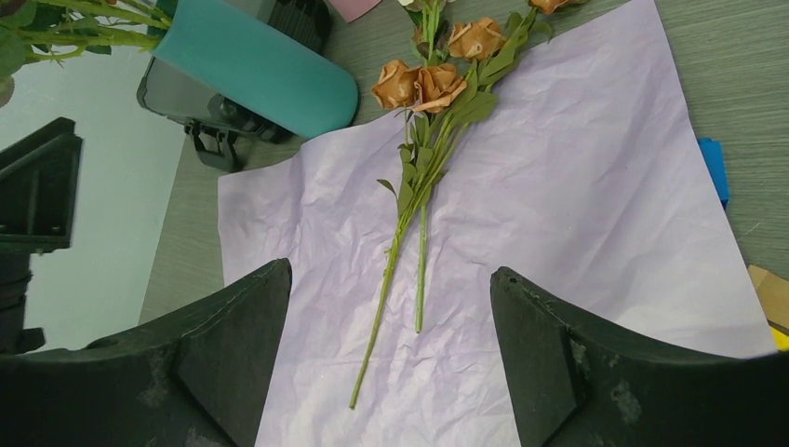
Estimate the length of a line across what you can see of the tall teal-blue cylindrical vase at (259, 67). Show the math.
Real size ≈ 20.5 cm
Edge pixels: (173, 19), (351, 119)
Apparent size = sqrt((351 - 173)^2 + (119 - 19)^2) = 204 px
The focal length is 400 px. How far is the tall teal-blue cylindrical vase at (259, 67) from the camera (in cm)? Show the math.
Distance = focal length * real size / apparent size = 400 * 20.5 / 204 = 40.2 cm
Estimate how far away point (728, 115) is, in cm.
27.3
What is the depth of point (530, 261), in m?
0.326
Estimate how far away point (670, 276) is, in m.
0.249
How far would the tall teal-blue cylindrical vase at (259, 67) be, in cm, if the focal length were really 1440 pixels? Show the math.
Distance = focal length * real size / apparent size = 1440 * 20.5 / 204 = 144.7 cm
